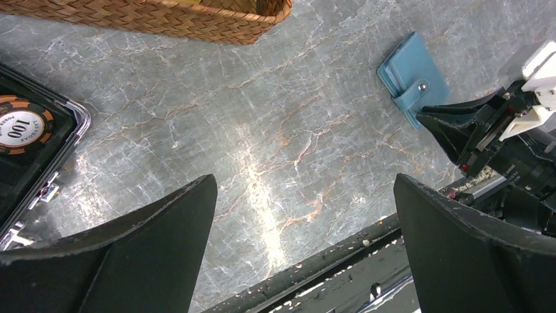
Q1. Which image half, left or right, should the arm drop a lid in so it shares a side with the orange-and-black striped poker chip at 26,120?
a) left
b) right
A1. a

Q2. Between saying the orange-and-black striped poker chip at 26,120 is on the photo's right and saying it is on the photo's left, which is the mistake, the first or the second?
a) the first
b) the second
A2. a

